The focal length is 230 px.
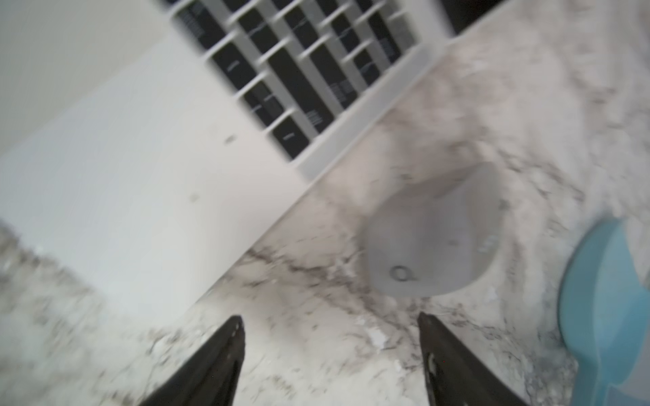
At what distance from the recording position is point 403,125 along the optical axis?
143mm

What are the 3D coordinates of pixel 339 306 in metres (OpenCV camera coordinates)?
(0.008, 0.060, 0.139)

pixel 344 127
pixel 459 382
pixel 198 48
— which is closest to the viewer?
pixel 459 382

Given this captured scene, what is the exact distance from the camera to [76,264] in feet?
0.316

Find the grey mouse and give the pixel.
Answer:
(436, 232)

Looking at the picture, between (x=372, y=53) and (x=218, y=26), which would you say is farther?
(x=372, y=53)

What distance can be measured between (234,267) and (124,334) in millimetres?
54

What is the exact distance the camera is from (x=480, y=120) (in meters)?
0.164

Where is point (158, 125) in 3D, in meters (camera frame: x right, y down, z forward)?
(-0.070, -0.030, 0.094)

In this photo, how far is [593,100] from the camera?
0.688 feet

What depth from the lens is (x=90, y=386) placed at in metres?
0.103

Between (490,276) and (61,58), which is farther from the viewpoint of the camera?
(490,276)

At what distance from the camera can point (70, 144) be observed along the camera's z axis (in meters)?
0.086

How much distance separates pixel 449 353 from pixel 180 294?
11.1 cm

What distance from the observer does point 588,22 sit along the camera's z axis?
19.7cm

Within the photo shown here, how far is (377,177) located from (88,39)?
5.47 inches

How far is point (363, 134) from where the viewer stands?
133 mm

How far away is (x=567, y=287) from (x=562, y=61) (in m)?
0.190
